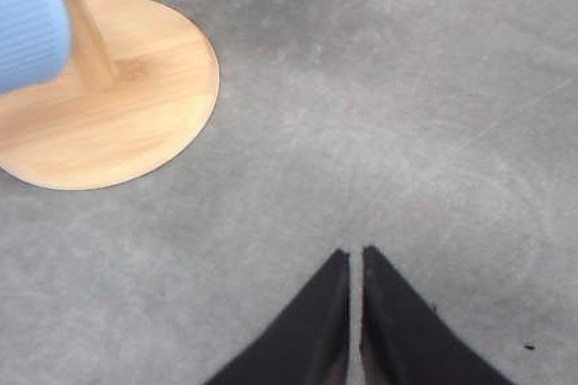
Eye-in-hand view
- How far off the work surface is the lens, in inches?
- approx. 13.0 inches
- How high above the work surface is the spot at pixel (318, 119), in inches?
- approx. 0.0 inches
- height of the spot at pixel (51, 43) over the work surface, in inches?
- approx. 6.1 inches
